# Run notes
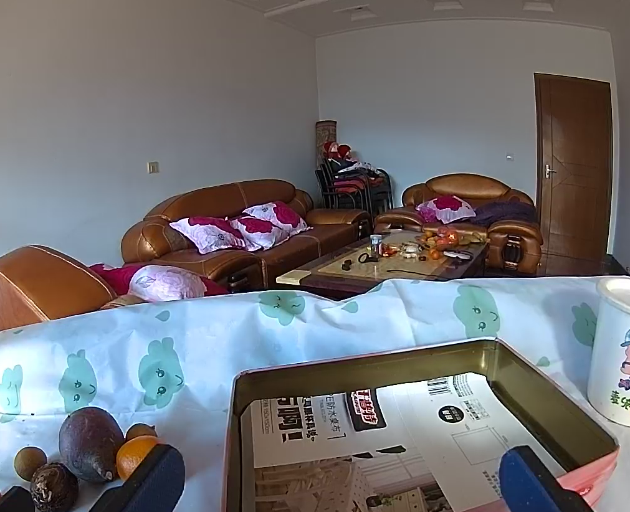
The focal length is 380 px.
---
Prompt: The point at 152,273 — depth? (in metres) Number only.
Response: 1.37

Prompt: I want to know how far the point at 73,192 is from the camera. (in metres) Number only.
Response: 2.18

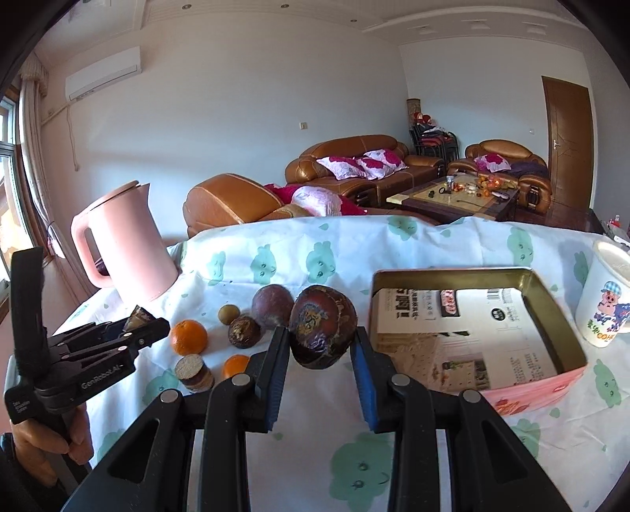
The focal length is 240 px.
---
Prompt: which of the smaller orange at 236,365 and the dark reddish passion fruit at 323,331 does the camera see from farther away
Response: smaller orange

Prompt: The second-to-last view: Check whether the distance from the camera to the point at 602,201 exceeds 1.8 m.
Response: yep

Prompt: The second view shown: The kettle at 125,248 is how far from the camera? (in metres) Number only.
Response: 0.32

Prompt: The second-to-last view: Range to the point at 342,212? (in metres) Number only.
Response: 3.77

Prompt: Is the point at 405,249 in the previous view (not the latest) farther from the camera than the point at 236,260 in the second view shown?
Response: yep

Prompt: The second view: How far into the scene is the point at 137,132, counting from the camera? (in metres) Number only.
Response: 1.48

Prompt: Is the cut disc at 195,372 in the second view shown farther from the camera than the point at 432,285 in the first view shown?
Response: nope

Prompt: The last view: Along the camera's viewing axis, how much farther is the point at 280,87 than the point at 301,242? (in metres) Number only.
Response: 1.81

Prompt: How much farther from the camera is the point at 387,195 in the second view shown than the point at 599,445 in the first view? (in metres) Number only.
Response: 2.11

